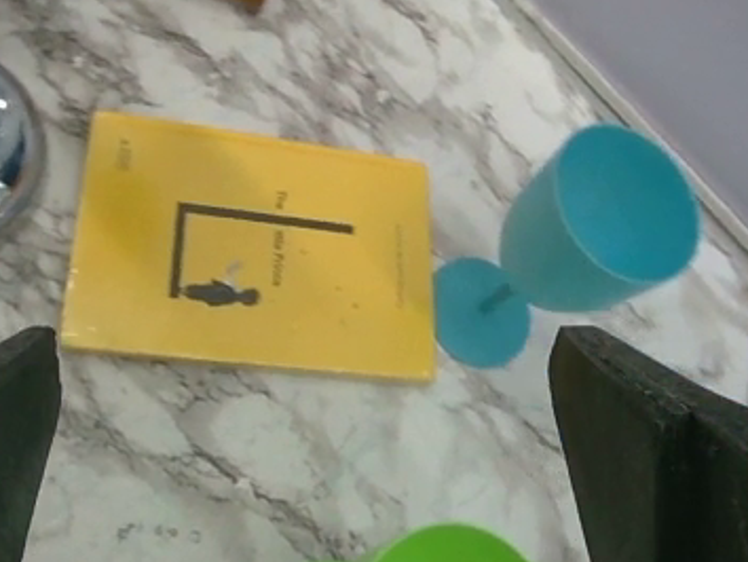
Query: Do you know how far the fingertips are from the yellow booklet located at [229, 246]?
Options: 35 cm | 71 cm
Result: 35 cm
